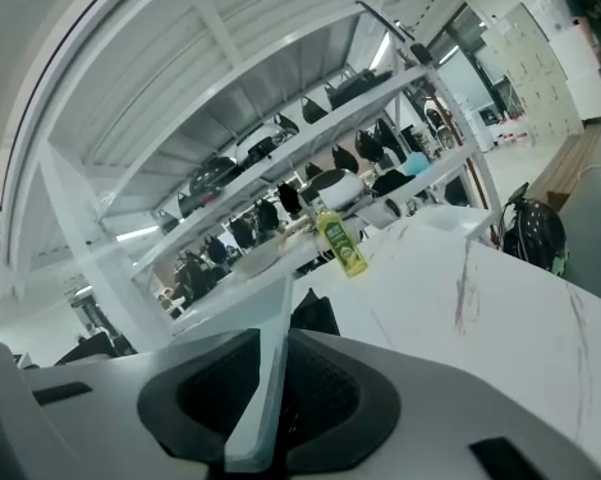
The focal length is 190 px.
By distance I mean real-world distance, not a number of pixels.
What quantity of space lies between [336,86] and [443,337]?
1635 millimetres

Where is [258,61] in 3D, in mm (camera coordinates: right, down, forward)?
(-163, -788, 651)

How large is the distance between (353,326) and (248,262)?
2.389 ft

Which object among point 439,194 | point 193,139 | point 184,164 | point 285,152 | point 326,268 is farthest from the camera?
point 439,194

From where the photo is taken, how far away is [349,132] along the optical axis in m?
1.253

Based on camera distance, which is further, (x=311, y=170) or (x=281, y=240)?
(x=311, y=170)

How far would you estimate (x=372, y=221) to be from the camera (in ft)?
2.522

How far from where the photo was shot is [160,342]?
37.25 inches

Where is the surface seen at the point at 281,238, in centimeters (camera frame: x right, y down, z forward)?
(-9.6, -1.0, 100.6)

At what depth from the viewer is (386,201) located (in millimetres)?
771

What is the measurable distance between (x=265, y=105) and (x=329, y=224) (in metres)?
1.170

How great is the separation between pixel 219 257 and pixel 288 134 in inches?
42.75

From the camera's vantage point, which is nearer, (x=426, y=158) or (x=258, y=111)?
(x=426, y=158)

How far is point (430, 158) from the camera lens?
82.7 centimetres

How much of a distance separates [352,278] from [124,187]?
1206mm

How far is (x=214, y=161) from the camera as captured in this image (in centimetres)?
88.3

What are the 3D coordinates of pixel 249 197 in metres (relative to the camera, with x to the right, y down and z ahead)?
(-0.356, -0.305, 1.319)

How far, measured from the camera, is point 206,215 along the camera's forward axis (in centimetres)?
80.2

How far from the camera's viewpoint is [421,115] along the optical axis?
14.539 feet

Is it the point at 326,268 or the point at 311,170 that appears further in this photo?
the point at 311,170

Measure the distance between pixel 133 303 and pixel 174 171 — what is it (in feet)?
2.976

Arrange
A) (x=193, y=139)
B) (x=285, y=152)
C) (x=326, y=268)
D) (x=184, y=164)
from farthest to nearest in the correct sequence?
1. (x=184, y=164)
2. (x=193, y=139)
3. (x=285, y=152)
4. (x=326, y=268)

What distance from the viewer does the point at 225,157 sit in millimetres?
912
